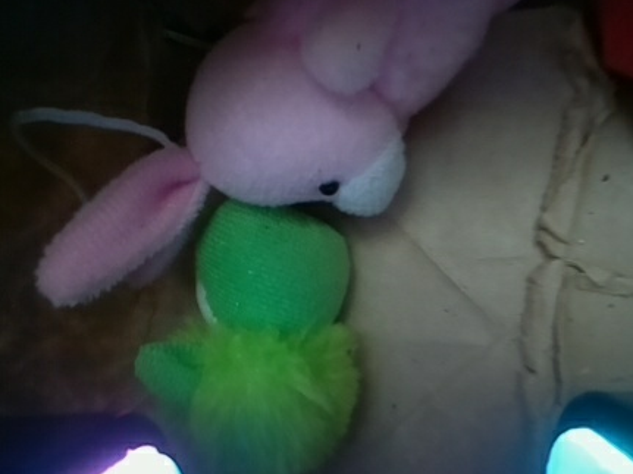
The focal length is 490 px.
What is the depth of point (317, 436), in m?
0.10
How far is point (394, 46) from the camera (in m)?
0.08
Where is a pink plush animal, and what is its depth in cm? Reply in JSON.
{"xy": [385, 0], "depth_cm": 7.9}
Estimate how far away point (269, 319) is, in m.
0.10
